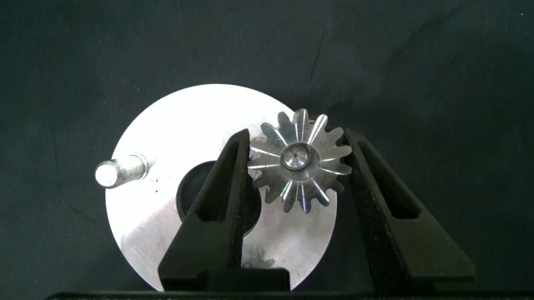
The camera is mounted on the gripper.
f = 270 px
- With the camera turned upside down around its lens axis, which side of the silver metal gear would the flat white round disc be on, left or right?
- Right.
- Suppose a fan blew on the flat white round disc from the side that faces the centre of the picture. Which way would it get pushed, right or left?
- Left.
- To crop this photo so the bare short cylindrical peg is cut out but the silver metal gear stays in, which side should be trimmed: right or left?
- Left.
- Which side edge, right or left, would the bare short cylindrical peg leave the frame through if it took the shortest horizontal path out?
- Left.
